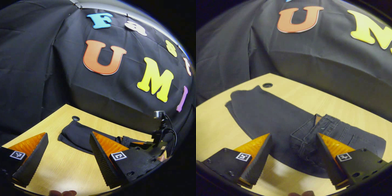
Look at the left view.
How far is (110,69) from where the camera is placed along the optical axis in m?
0.580

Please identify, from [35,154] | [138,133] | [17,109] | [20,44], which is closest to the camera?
[35,154]

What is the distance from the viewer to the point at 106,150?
0.092 meters

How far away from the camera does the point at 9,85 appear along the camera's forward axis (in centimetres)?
33.0

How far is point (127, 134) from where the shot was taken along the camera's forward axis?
555 millimetres

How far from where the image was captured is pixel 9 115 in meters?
0.375

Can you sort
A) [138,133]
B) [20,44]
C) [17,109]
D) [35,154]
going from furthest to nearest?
[138,133] > [17,109] > [20,44] > [35,154]

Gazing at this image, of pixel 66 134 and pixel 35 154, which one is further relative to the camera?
pixel 66 134

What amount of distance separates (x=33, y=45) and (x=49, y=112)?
2.181 feet

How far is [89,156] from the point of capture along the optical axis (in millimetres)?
272

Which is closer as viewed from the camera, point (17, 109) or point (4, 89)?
point (4, 89)

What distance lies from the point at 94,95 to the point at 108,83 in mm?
135

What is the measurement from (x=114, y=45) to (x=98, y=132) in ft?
2.203

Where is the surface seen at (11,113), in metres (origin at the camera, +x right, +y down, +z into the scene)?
(-0.619, 0.132, 0.390)

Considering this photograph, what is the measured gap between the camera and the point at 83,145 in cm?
30.3

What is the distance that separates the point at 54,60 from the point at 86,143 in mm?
674

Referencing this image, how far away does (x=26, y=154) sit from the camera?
51mm

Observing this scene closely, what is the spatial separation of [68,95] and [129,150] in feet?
2.095

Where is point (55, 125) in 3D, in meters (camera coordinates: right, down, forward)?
(-0.196, 0.153, 0.360)

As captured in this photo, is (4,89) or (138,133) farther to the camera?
(138,133)

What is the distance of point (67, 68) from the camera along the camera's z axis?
1.925 ft

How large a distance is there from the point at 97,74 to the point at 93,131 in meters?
0.415

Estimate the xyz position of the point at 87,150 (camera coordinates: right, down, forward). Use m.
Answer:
(-0.024, 0.234, 0.291)
